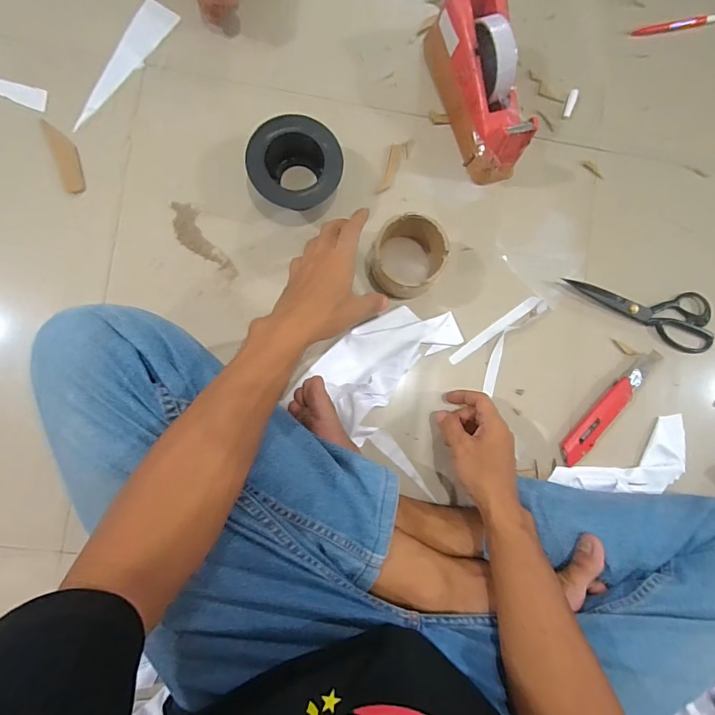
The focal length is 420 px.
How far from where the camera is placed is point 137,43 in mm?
569

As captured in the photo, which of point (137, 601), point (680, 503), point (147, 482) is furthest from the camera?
point (680, 503)

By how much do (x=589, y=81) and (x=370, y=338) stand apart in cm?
48.1

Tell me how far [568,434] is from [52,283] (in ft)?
2.198

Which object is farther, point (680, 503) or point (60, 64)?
point (60, 64)

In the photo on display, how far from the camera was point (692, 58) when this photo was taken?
2.024 ft

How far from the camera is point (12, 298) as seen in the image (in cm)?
53.4

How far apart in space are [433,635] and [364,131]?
0.591m

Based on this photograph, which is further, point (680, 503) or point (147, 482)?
point (680, 503)

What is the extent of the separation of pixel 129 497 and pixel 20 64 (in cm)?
57.7

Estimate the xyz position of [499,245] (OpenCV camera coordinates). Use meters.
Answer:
(0.189, -0.146, 0.553)

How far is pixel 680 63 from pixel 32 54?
87.8 centimetres

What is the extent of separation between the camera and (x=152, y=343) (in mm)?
383

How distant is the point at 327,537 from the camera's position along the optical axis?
0.402 metres

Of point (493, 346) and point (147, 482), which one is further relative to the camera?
point (493, 346)

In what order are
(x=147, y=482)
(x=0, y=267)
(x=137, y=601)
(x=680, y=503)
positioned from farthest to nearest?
(x=0, y=267), (x=680, y=503), (x=147, y=482), (x=137, y=601)

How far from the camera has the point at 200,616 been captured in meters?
0.365

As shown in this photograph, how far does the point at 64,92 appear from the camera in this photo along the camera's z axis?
56.6 centimetres

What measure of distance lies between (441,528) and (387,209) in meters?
0.398

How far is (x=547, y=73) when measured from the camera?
1.929 feet

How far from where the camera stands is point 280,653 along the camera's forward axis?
13.96 inches

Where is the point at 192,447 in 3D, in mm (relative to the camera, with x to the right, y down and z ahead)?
(-128, 72, 337)

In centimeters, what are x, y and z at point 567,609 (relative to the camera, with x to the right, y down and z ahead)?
(19.8, 23.6, 37.3)
